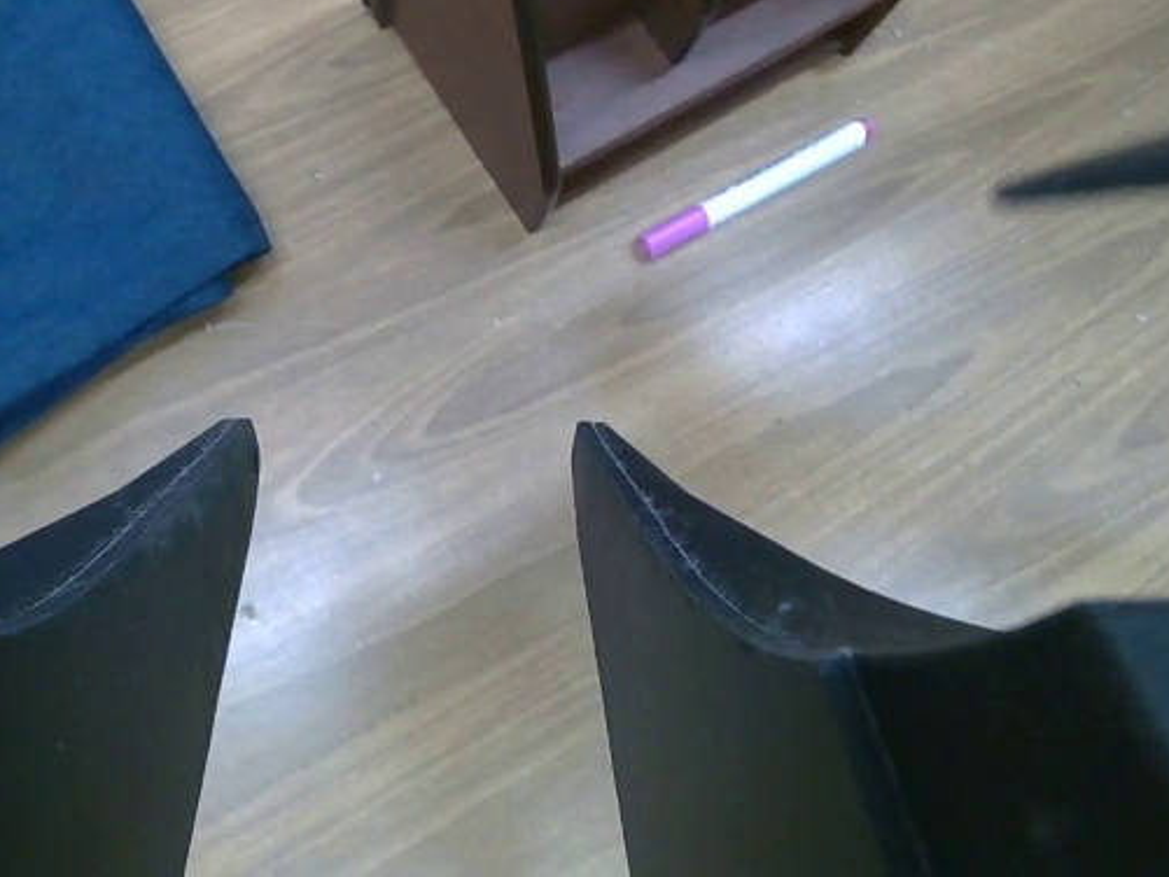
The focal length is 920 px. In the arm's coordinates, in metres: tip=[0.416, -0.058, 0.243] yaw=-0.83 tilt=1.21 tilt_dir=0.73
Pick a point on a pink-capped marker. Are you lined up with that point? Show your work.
Pink-capped marker: at (852, 136)
Where the gripper would land if lowered vertically: (419, 563)
Error right in the picture ≈ 0.191 m
Error up in the picture ≈ 0.184 m
Picture right, in the arm's axes = (cos(yaw), sin(yaw)) = (cos(-0.83), sin(-0.83)) = (0.675, -0.738)
Picture up, in the arm's axes = (-sin(yaw), cos(yaw)) = (0.738, 0.675)
Move = error right × picture right + error up × picture up = 0.191 × (0.675, -0.738) + 0.184 × (0.738, 0.675) = (0.265, -0.017) m
Target = tip + move = (0.416, -0.058) + (0.265, -0.017) = (0.681, -0.075) m
Distance to move = √(0.265² + (-0.017)²) = 0.266 m
Lined up (within 0.02 m)? 0.266 ≥ 0.02, so no
